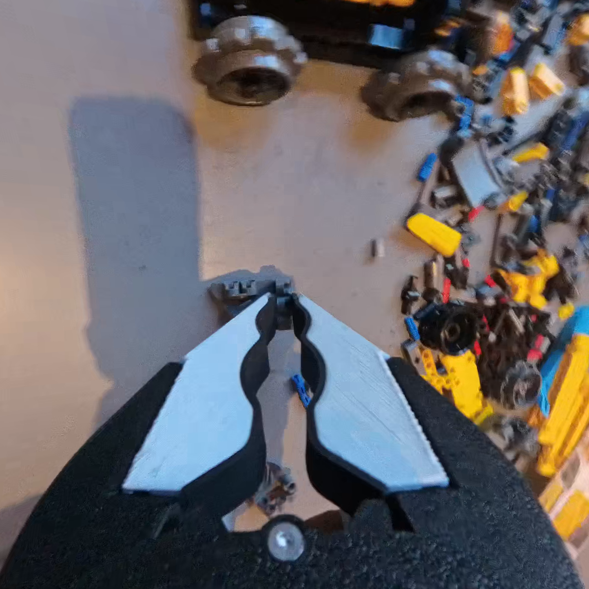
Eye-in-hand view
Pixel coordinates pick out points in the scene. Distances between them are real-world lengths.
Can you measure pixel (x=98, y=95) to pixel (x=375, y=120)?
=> 12.9 cm
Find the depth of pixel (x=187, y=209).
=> 15.5 cm
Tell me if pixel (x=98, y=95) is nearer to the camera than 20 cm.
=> yes
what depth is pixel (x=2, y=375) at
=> 13.5 cm
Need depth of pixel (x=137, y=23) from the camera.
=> 14.1 cm
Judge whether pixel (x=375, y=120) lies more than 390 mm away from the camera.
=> no
